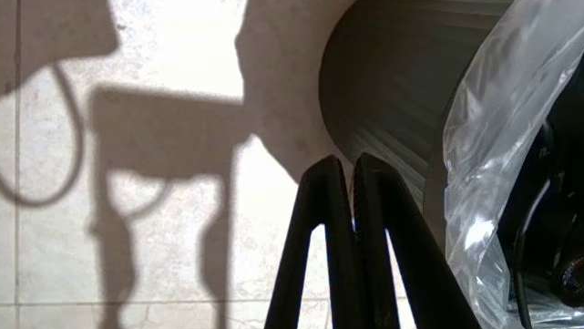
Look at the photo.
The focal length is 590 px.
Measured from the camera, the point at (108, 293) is 21.7 inches away.
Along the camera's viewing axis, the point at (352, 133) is 19.7 inches out.
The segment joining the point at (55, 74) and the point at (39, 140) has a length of 2.3 inches.
